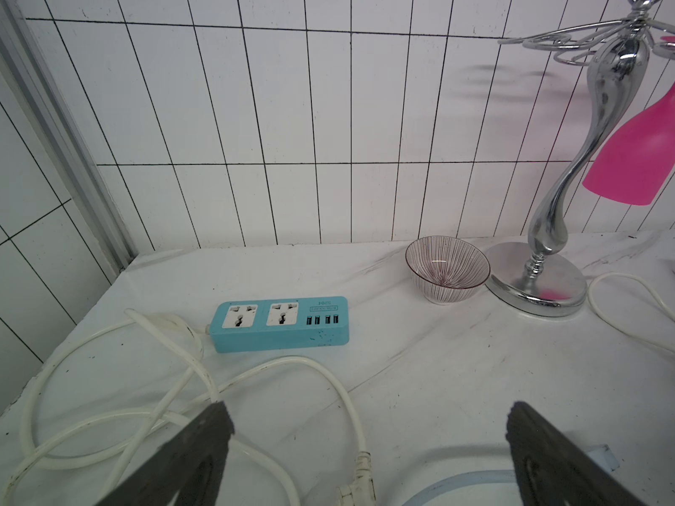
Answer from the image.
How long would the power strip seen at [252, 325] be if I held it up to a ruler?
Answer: 155 mm.
